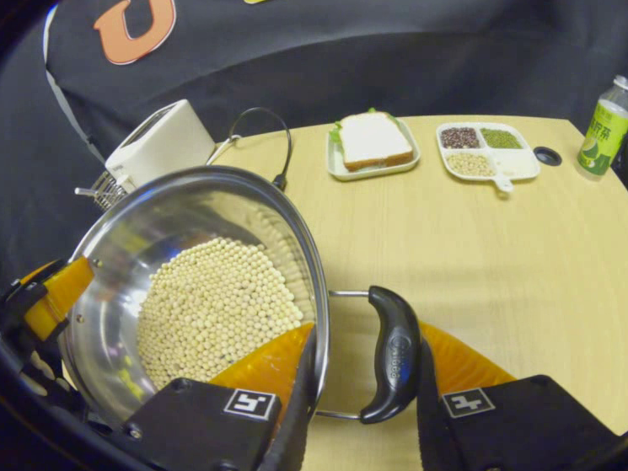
[request] Of the spot at pixel 302,349 and the spot at pixel 157,164, which sits deeper in the scene?
[reply] the spot at pixel 157,164
[request] Depth of the spot at pixel 494,210 from the viewer, in mm? Roughly is fine.
[reply] approximately 304 mm
[request] Could you work out the distance between the spot at pixel 157,164 and the spot at pixel 300,331, in mm? Roughly is fine.
[reply] approximately 450 mm
[request] Depth of the spot at pixel 555,362 from the viewer, in mm? Roughly is fine.
[reply] approximately 168 mm
[request] The spot at pixel 285,140 — depth, in mm? Roughly is fine.
[reply] approximately 539 mm
[request] Which is further off, the spot at pixel 137,130 or the spot at pixel 300,331?
[reply] the spot at pixel 137,130
[request] Let me check the distance from the spot at pixel 137,130 to the spot at pixel 494,210. I need it in mm. Roughly is fine.
[reply] approximately 715 mm
[request] Checking: how far is the spot at pixel 285,140 from the spot at pixel 302,349, in mm? Roughly is fine.
[reply] approximately 512 mm
